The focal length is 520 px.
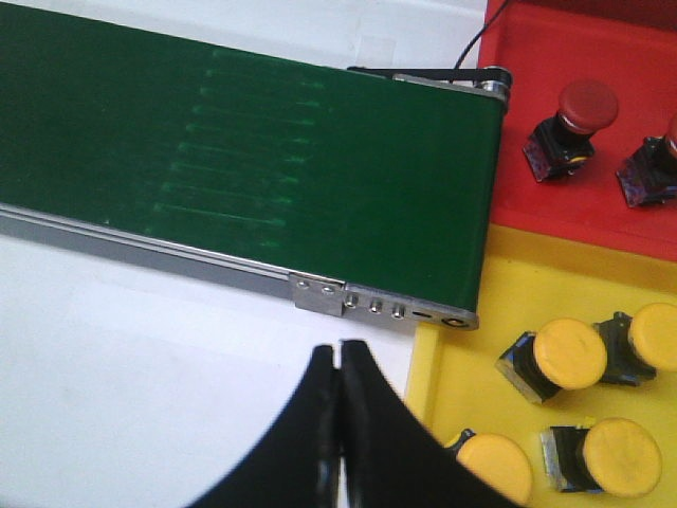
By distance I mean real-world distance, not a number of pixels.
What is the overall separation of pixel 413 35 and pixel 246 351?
0.30 m

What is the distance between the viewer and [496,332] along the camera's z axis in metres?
0.36

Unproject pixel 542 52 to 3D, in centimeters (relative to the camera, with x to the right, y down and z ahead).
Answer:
(17.8, -16.3, 45.1)

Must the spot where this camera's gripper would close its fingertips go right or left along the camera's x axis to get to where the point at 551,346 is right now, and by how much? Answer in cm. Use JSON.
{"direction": "right", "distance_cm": 11.3}

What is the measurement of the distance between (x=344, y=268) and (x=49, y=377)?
214 millimetres

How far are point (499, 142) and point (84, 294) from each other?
30.4cm

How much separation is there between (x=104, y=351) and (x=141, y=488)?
0.09 metres

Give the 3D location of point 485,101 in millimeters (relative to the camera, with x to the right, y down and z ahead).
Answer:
(100, -94, 348)

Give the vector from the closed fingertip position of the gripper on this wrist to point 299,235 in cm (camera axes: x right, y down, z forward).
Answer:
(-2.4, -3.6, 19.6)

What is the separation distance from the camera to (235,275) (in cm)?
37.7

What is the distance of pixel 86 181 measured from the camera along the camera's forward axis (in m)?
0.32

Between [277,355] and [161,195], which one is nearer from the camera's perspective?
[161,195]

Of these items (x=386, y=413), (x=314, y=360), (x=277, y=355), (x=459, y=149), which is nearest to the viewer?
(x=386, y=413)

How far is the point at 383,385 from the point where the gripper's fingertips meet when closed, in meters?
0.03

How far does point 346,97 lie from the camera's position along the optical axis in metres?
0.35

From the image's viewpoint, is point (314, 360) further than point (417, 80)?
No

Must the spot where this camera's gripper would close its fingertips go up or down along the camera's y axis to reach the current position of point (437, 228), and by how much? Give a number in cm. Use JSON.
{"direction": "up", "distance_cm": 4.0}

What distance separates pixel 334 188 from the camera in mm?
325

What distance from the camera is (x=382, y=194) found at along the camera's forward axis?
32.3 centimetres

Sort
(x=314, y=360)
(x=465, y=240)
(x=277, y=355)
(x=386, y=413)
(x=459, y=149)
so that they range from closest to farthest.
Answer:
(x=386, y=413), (x=314, y=360), (x=465, y=240), (x=459, y=149), (x=277, y=355)

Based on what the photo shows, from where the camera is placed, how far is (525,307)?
36.6 centimetres

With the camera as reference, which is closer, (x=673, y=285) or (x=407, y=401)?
(x=407, y=401)

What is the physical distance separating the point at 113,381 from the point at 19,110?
0.19 metres

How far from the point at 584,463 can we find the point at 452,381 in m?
0.09

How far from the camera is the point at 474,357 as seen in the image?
35.4 centimetres

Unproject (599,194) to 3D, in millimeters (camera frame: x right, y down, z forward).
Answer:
(201, -36, 399)

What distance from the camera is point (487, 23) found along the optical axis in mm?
425
